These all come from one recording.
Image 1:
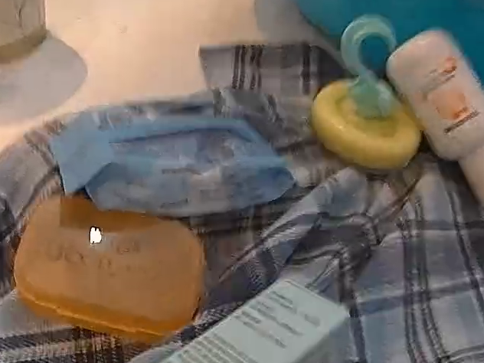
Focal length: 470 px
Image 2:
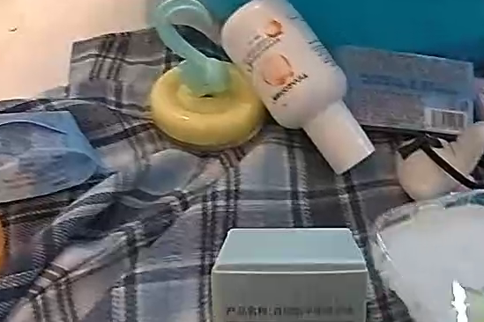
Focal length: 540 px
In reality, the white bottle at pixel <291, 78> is 3.6 cm wide.
